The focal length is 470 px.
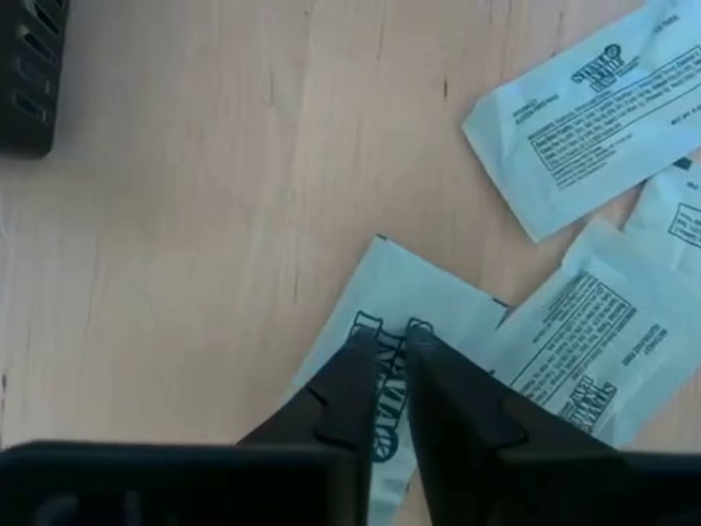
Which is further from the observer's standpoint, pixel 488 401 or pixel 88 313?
pixel 88 313

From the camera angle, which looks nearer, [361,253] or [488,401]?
[488,401]

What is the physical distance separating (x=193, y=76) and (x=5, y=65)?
0.039 meters

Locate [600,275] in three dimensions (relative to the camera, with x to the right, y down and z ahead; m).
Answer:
(0.057, 0.003, 0.109)

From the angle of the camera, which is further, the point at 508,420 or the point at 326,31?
the point at 326,31

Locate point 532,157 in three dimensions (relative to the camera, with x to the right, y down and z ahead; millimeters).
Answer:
(42, -25, 111)

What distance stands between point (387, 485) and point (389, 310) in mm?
40

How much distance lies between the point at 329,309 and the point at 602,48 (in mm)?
88

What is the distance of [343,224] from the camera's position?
111mm

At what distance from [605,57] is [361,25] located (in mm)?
58

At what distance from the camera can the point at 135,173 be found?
11.3 cm

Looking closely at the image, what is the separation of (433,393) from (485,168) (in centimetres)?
5.7

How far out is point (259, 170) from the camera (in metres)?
0.113

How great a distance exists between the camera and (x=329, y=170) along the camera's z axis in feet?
0.368

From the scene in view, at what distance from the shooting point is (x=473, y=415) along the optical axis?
65mm

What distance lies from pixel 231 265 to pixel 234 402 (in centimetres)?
3.2

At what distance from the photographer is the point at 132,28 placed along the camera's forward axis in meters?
0.116

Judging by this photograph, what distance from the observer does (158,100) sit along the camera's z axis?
115mm

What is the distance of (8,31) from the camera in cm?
9.0

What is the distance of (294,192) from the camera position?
4.41 inches

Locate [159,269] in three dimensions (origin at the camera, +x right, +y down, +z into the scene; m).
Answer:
(-0.046, 0.002, 0.112)
